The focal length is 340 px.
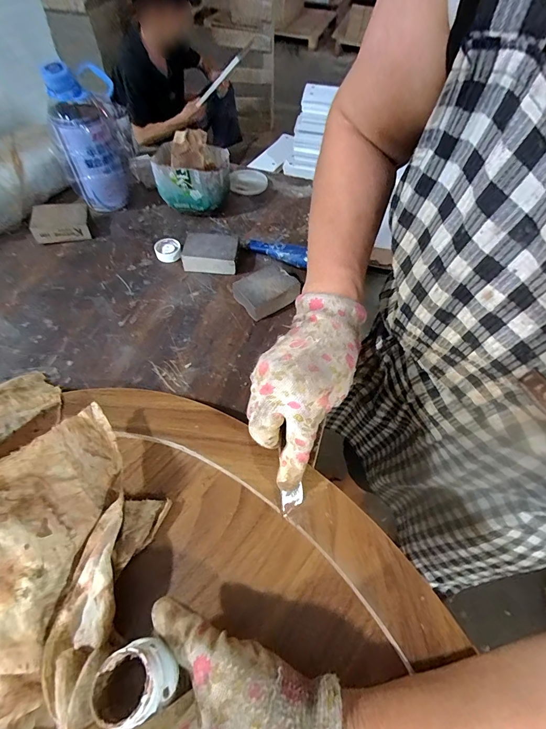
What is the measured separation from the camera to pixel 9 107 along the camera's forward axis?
54.4 cm

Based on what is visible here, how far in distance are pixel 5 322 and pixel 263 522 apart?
363 millimetres

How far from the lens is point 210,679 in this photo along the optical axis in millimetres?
175

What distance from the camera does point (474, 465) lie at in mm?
360

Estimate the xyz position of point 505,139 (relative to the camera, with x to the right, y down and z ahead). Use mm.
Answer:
(115, -111, 171)

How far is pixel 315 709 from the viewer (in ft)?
0.57

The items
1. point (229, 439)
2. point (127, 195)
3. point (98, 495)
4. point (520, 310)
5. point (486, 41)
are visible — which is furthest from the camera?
point (127, 195)

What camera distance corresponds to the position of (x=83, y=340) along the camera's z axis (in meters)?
0.39

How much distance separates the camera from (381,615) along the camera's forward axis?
0.24 meters

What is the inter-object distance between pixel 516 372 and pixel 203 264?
14.11 inches

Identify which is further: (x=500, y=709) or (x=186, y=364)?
(x=186, y=364)

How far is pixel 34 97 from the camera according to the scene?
550mm

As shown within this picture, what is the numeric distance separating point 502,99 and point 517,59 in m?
0.02

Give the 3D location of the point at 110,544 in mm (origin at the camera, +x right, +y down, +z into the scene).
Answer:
(-111, 122, 235)

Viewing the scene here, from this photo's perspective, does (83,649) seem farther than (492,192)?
Yes

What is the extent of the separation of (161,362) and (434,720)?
337mm

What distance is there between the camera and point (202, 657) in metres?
0.18

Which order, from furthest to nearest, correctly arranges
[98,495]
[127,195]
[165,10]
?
1. [165,10]
2. [127,195]
3. [98,495]

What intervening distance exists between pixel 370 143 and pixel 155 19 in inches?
52.54

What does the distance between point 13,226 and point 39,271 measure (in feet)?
0.33

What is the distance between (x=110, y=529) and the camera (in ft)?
0.79

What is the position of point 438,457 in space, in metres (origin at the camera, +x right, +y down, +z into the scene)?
(0.194, 0.109, 0.405)
